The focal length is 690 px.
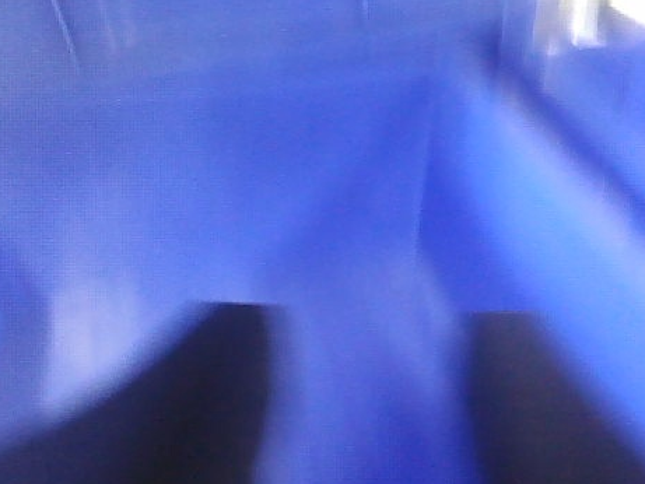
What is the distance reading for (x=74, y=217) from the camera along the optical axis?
17.86 inches

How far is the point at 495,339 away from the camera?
10.3 centimetres

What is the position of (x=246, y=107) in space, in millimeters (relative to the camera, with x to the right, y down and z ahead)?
(-49, -87, 441)

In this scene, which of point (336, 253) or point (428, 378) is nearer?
point (428, 378)

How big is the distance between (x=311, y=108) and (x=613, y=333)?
24.2cm

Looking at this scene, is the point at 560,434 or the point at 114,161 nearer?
the point at 560,434

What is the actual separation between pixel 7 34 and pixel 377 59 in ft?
0.76

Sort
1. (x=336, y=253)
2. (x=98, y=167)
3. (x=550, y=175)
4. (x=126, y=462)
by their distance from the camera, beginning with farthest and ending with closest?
(x=336, y=253) > (x=98, y=167) > (x=550, y=175) > (x=126, y=462)

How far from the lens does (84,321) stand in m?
0.49

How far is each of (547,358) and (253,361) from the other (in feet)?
0.14

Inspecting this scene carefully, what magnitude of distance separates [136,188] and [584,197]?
27.7cm

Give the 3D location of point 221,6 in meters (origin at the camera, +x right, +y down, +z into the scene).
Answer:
(-0.064, -0.149, 0.430)

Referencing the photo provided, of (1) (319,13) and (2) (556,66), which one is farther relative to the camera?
(2) (556,66)

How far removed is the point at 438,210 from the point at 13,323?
0.30 meters

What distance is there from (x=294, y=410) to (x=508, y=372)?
35.9cm

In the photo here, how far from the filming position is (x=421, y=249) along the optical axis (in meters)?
0.51

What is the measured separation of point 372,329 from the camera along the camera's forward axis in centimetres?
49.1

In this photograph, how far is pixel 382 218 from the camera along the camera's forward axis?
0.51m

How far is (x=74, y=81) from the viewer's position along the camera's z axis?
0.43m

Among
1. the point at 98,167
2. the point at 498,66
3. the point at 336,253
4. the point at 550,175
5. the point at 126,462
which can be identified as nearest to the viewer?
the point at 126,462

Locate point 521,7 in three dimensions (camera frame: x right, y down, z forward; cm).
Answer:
(14.1, -16.6, 47.6)

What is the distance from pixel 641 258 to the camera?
11.48 inches

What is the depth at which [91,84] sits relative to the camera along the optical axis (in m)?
0.43
